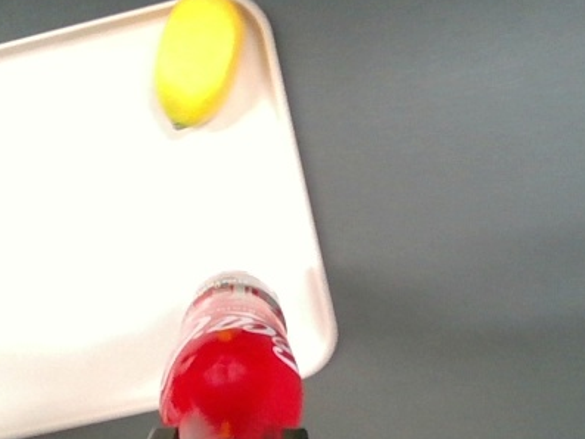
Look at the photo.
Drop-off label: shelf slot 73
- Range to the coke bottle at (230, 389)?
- Around 16.1 centimeters.
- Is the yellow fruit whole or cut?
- It looks whole
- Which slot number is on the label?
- 73
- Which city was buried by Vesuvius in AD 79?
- Pompeii was buried when Mount Vesuvius erupted in AD 79.
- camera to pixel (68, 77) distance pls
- Depth: 37.0 centimeters.
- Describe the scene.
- A pale tray with rounded corners lies on a dark grey surface. A yellow, lemon-like fruit sits near the tray's top edge, and a red item with white lettering is at the bottom of the view, near the gripper. The right side of the view is bare.
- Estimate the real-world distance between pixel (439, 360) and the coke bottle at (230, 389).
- It comes to 27.1 centimeters.
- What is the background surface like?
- Plain and dark grey
